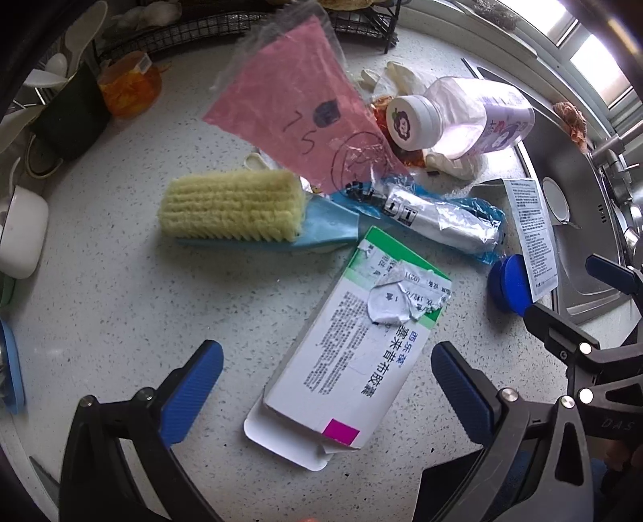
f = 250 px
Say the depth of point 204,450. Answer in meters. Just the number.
0.11

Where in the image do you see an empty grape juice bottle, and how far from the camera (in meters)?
470,117, 0.11 m

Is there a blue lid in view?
yes

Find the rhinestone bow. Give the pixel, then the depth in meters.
no rhinestone bow in view

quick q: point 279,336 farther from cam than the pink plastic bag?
yes

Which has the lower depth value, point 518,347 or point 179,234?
point 179,234

